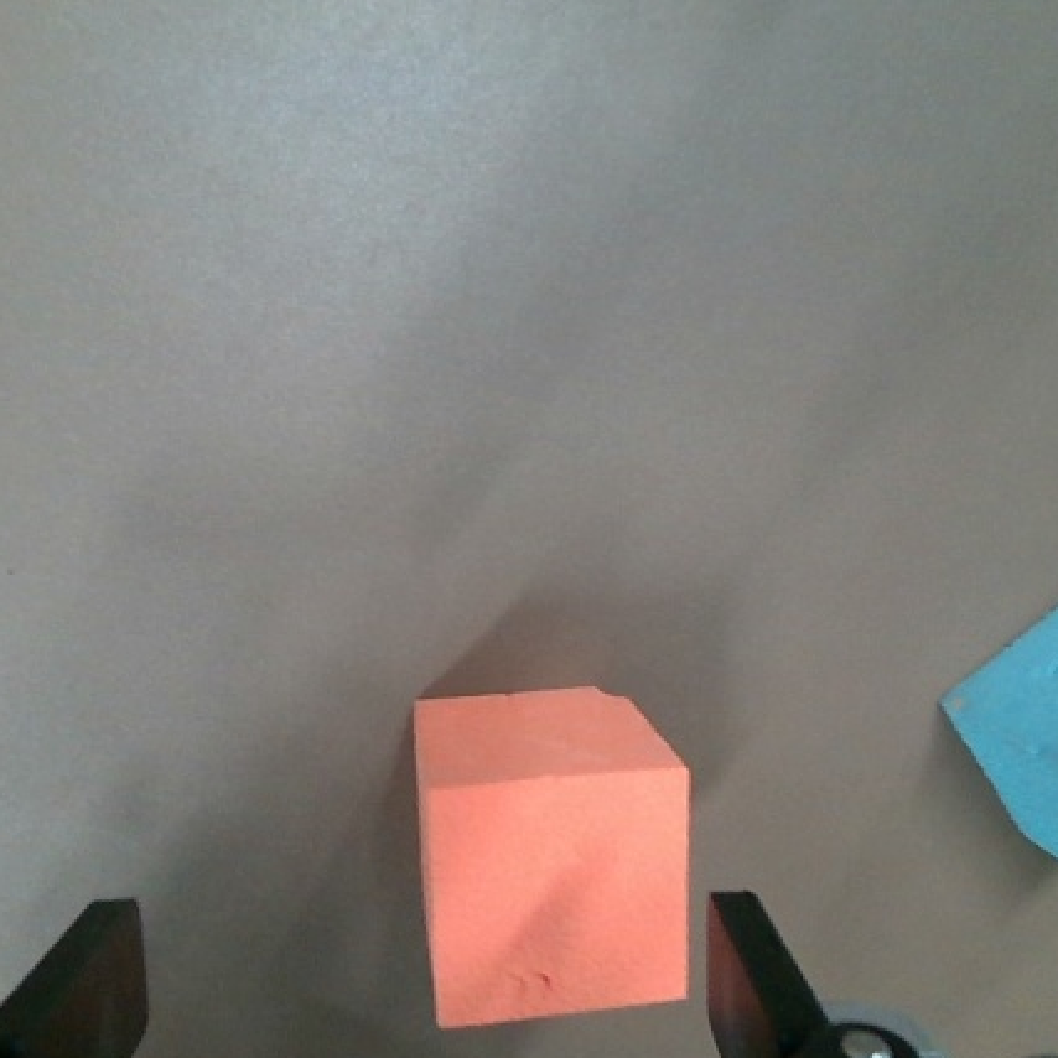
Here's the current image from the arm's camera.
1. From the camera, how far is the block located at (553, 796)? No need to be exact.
About 8 inches
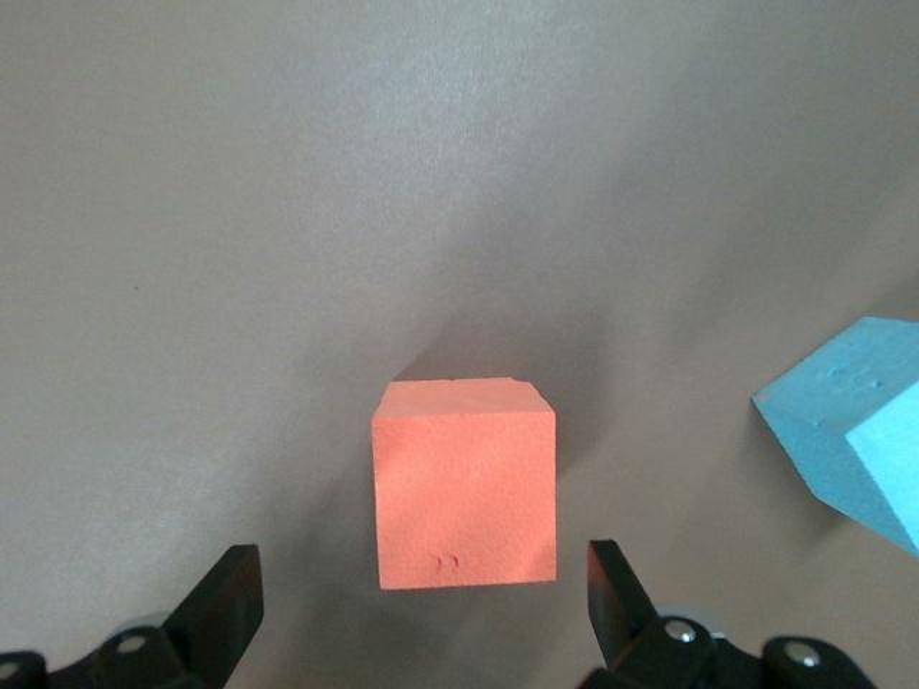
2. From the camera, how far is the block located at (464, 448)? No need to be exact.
About 7 inches
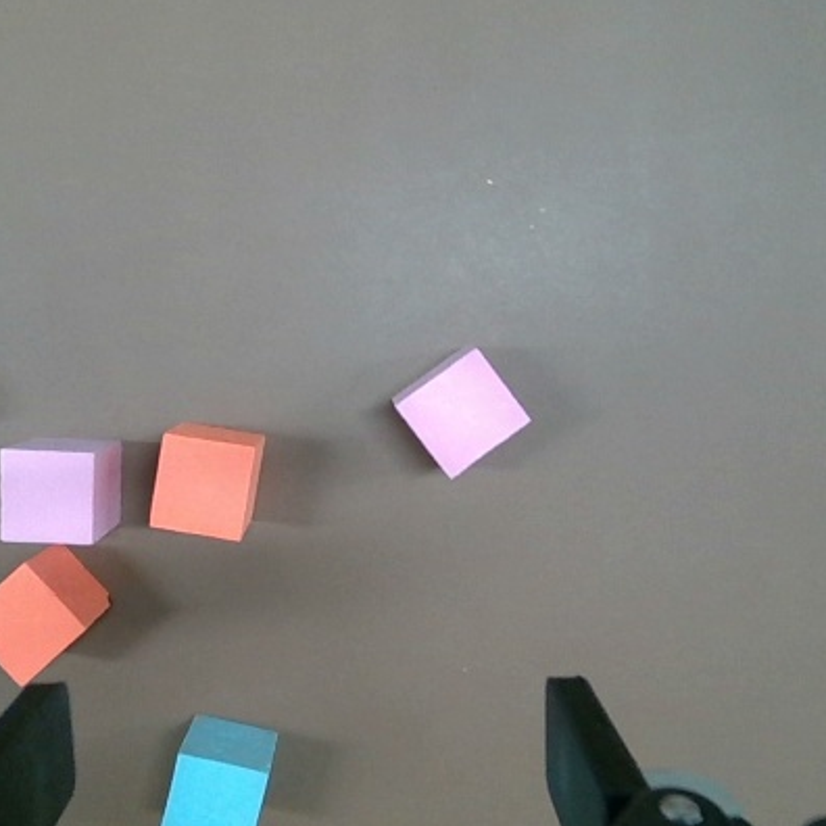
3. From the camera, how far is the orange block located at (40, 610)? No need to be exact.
About 20 inches
